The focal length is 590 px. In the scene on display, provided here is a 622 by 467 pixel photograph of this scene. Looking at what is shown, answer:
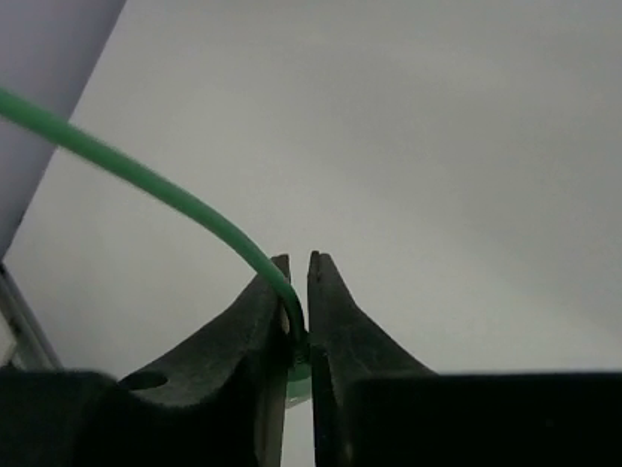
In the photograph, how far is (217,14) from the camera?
489 millimetres

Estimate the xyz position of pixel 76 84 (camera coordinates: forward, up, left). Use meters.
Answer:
(0.681, 0.174, 0.273)

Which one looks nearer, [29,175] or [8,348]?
[8,348]

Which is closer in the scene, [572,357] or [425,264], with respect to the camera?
[572,357]

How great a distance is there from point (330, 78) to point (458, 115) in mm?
104

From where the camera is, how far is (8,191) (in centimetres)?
68.8

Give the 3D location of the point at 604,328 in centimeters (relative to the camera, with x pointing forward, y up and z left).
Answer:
(23.4, -3.8, -11.7)

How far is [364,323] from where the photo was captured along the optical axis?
100 millimetres

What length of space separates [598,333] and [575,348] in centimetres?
1.1

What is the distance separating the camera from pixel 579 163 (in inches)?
10.08

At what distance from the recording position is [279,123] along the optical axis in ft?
1.31

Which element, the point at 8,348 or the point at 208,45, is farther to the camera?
the point at 8,348

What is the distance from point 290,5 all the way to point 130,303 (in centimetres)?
25.7

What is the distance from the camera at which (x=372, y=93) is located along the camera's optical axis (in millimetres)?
349

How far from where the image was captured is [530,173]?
270 millimetres

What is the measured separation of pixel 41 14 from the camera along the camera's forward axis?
2.060 feet

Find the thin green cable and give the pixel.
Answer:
[67, 136]
